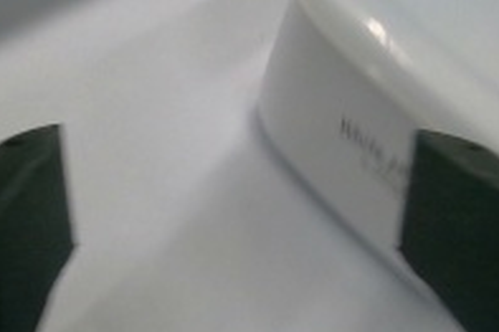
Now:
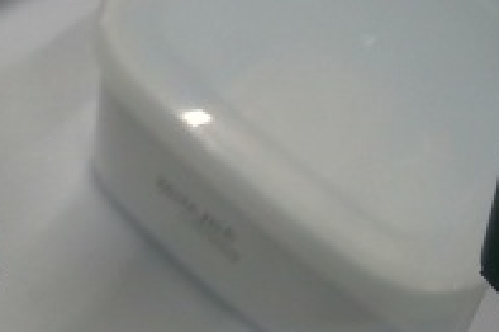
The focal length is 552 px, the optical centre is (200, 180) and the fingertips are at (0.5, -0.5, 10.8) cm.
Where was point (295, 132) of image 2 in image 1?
out of view
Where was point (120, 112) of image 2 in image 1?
[315, 43]
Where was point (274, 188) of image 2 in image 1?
[487, 121]
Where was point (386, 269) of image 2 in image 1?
out of view
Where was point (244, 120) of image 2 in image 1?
[453, 54]
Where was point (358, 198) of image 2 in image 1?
out of view
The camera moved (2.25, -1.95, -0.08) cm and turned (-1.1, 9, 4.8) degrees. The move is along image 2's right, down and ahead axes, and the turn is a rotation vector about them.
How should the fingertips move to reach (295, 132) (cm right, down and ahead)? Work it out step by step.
Match in image 1: out of view, so can't triangulate
Depth by eye ≈ 12.5 cm
Right of the camera = (x − centre x) × depth ÷ focal length = (295 − 200) × 12.5 ÷ 552 = 2.2 cm
Down from the camera = (y − centre y) × depth ÷ focal length = (132 − 180) × 12.5 ÷ 552 = -1.1 cm
Offset = (right, down, depth) − fingertips = (2.2, -1.1, 12.5) − (0.5, -0.5, 10.8) = (1.7, -0.6, 1.7) cm
Between the fingers? no
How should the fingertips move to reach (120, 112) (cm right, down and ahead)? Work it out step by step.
Match in image 1: (315, 43)
Lens distortion: small
With the camera's turn undone = (315, 43) rotated by (1.1, -9, -4.8) degrees = (215, 29)
Shift in x = 215 − 120 = 95 px
Pixels from centre = 215 − 200 = 15 px
Depth = (focal length × move right − pixels from centre × move ahead) ÷ shift = (552 × 2.25 − 15 × (-0.08)) ÷ 95 = (1242 − (-1.2)) ÷ 95 = 1243.2 ÷ 95 = 13.1 cm
Right of the camera = (x − centre x) × depth ÷ focal length = (120 − 200) × 13.1 ÷ 552 = -1.9 cm
Down from the camera = (y − centre y) × depth ÷ focal length = (112 − 180) × 13.1 ÷ 552 = -1.6 cm
Offset = (right, down, depth) − fingertips = (-1.9, -1.6, 13.1) − (0.5, -0.5, 10.8) = (-2.4, -1.1, 2.3) cm
Between the fingers? no
